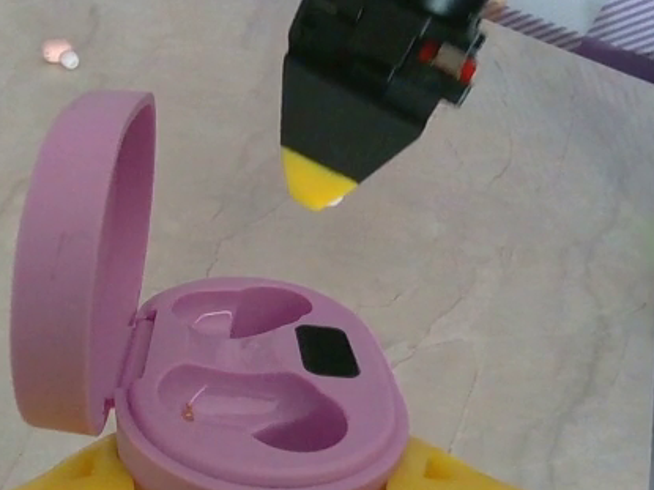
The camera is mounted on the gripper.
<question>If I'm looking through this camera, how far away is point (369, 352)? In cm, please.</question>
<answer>9.7</answer>
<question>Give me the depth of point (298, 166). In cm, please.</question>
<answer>25.6</answer>
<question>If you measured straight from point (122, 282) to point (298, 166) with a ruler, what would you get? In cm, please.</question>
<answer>16.4</answer>
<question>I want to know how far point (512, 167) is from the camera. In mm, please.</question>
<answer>463</answer>
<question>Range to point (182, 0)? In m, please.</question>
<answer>0.518</answer>
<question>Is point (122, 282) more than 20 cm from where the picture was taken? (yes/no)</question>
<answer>no</answer>
